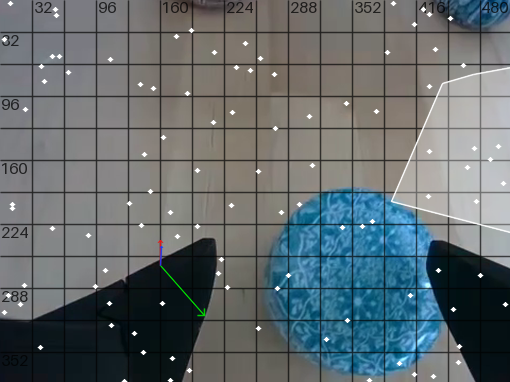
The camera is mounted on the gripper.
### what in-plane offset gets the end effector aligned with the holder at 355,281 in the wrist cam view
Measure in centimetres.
Right by 1.3 cm / down by 1.4 cm

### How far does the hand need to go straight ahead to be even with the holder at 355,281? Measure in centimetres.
0.6 cm

